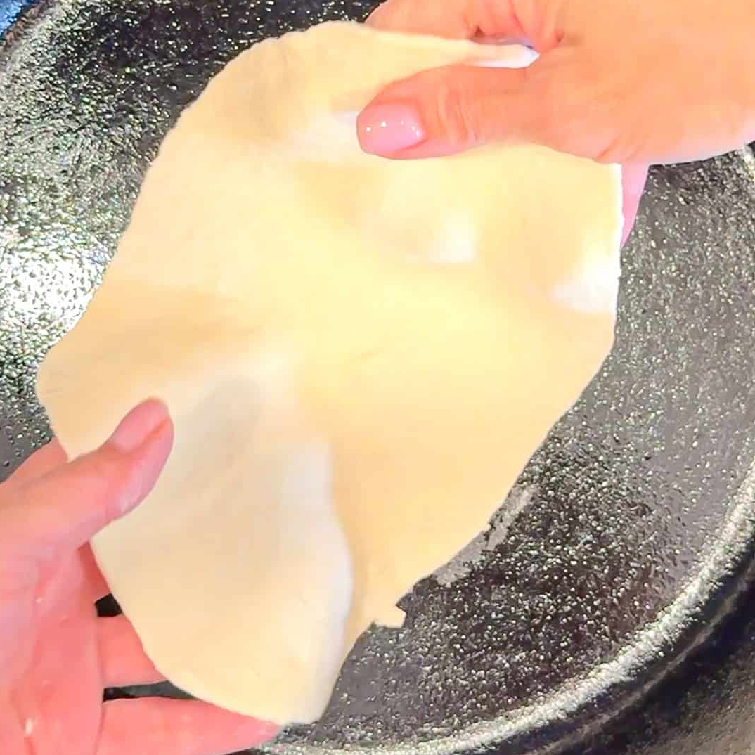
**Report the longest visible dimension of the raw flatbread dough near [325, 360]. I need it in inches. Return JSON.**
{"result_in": 7.3}

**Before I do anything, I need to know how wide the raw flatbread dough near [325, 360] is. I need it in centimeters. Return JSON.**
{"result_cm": 12.2}

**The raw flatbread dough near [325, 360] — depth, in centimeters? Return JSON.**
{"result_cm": 34.9}

